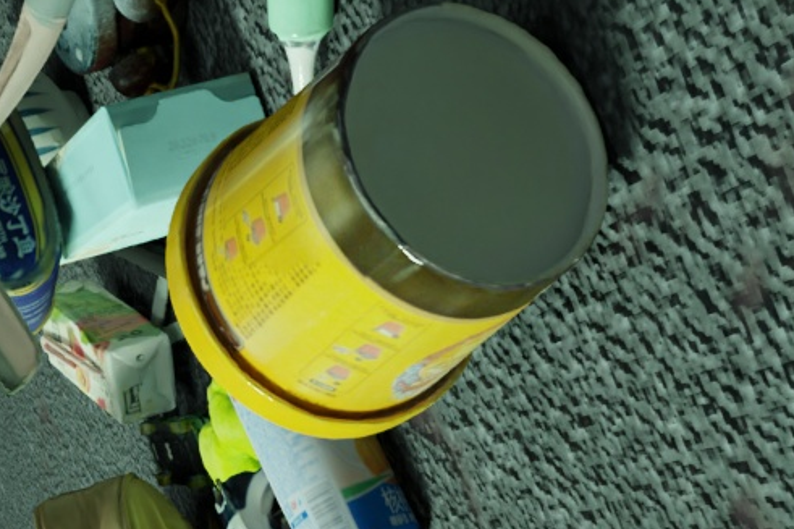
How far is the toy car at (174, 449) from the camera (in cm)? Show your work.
Edges: (174, 412), (174, 485)
Physical size ~ 4.4 cm
Size in the image = 485 - 412 = 73 px
Focal length ~ 1480 px
Depth = focal length * physical size / size in the image = 1480 * 4.4 / 73 = 89.2 cm
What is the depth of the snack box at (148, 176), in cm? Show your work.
Edges: (48, 169), (264, 115)
Physical size ~ 11.1 cm
Size in the image = sqrt((264 - 48)**2 + (169 - 115)**2) = 223 px
Depth = focal length * physical size / size in the image = 1480 * 11.1 / 223 = 73.7 cm
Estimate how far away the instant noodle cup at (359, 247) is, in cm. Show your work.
Edges: (214, 381), (551, 52)
Physical size ~ 15.4 cm
Size in the image = sqrt((551 - 214)**2 + (381 - 52)**2) = 471 px
Depth = focal length * physical size / size in the image = 1480 * 15.4 / 471 = 48.4 cm
